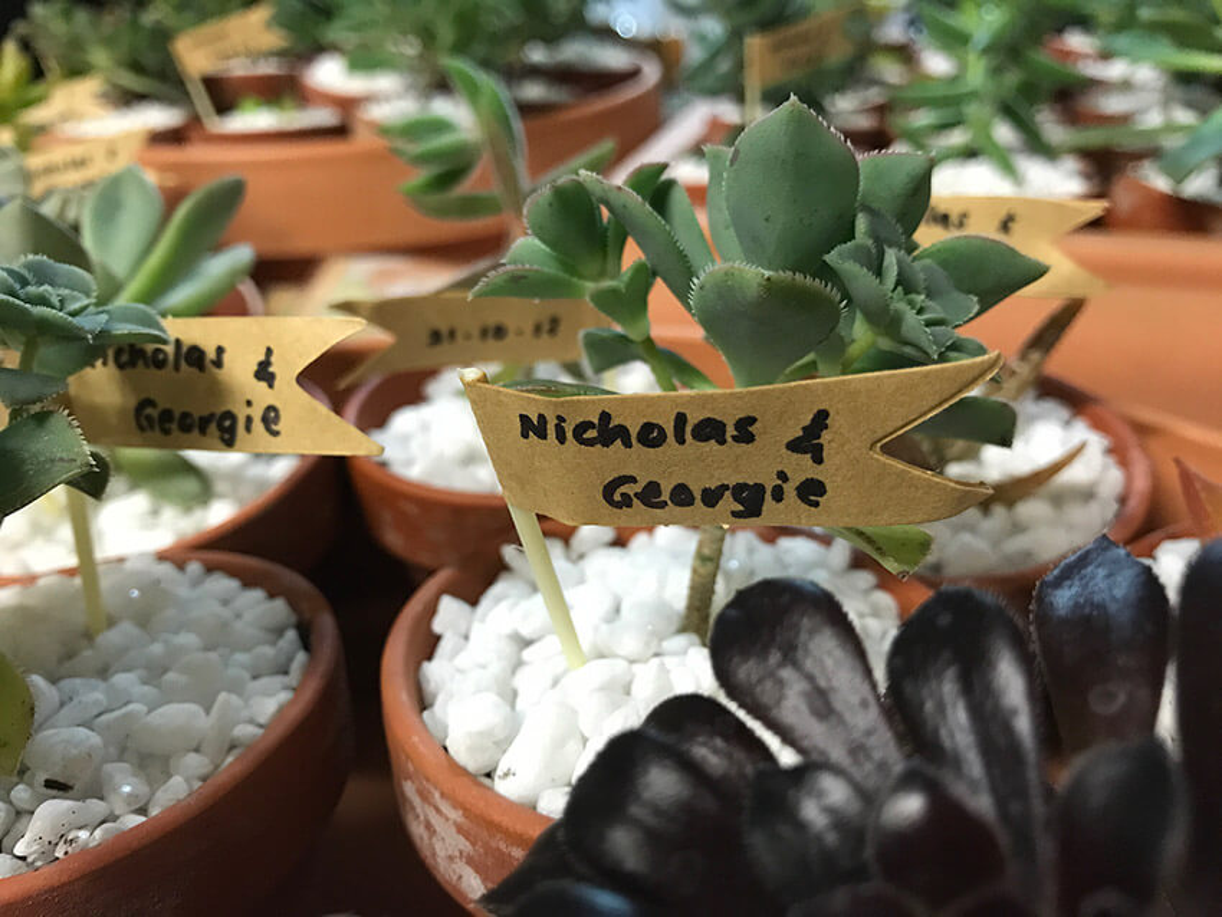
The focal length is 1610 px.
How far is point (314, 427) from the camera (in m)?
0.201
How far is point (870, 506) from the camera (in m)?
0.172
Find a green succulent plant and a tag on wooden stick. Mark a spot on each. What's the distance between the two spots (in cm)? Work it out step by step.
Green succulent plant: at (775, 276), depth ≈ 16.2 cm
Tag on wooden stick: at (726, 453), depth ≈ 17.2 cm
Gap across the image ≈ 1.8 cm
Depth gap = 17.2 − 16.2 = 1.0 cm
Straight-line distance = √(gap across the image² + depth gap²) = √(1.8² + 1.0²) = 2.1 cm
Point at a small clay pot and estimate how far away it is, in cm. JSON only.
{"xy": [1129, 500], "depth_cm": 23.6}
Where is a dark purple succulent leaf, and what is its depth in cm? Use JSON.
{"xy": [976, 715], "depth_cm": 14.9}
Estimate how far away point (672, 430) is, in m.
0.172
